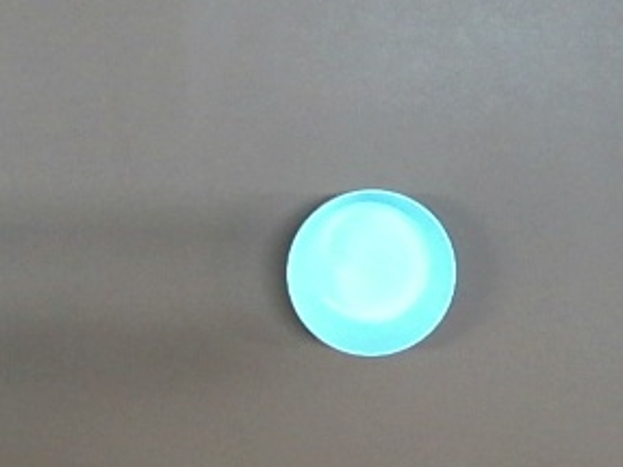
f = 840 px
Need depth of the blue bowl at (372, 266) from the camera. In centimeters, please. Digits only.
63.2
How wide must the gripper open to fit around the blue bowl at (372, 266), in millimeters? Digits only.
122
